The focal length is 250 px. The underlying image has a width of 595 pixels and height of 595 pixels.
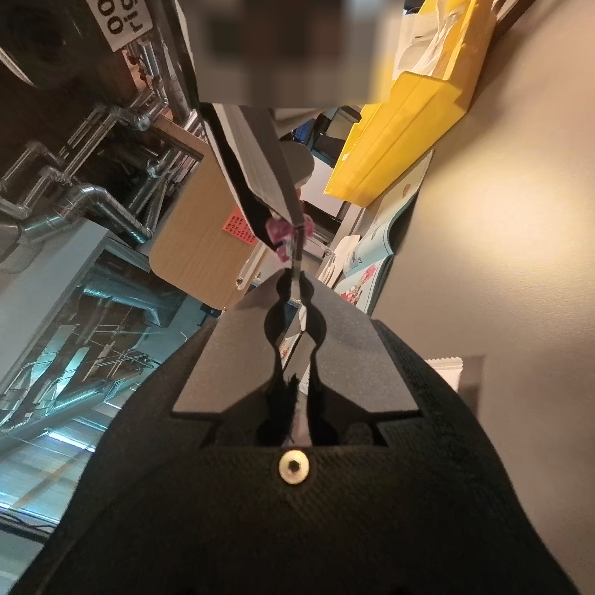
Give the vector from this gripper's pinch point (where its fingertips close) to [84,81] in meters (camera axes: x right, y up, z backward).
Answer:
(-1.998, 2.014, -2.188)

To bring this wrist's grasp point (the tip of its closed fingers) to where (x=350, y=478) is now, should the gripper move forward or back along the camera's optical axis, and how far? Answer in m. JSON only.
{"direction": "back", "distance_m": 0.104}

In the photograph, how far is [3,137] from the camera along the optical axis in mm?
2149

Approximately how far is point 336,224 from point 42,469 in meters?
5.397

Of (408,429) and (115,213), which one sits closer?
(408,429)

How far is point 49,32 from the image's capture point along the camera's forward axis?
0.403 ft

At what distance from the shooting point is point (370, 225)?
47.1 centimetres

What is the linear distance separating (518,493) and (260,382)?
0.373 feet

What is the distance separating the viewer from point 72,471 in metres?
3.833

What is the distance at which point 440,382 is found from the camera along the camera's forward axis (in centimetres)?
7.2

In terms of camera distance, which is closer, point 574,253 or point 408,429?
point 408,429

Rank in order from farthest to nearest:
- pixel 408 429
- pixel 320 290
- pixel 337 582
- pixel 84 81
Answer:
1. pixel 84 81
2. pixel 320 290
3. pixel 408 429
4. pixel 337 582

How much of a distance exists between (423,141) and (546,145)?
9.45 inches

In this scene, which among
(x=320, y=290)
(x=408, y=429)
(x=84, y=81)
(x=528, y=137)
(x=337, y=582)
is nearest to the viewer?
(x=337, y=582)

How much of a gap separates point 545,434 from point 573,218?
11.3cm

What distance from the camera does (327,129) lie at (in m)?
2.362

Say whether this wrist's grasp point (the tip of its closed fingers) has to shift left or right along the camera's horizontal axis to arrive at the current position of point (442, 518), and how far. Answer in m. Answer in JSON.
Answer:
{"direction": "right", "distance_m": 0.025}

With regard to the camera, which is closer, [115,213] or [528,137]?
[528,137]

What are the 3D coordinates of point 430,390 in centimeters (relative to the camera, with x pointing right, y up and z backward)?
(3.7, -2.6, -7.0)

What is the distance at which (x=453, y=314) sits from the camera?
0.174 m

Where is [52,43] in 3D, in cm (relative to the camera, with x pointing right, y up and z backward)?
(-12.4, 12.8, -12.6)

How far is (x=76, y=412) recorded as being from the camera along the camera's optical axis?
4855 mm

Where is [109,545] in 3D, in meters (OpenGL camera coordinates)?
(-0.031, -0.040, -0.041)

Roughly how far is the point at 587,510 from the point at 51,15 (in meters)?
0.296

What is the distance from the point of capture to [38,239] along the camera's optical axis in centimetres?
228.0

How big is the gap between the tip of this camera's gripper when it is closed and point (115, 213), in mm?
3397

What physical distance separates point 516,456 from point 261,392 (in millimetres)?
114
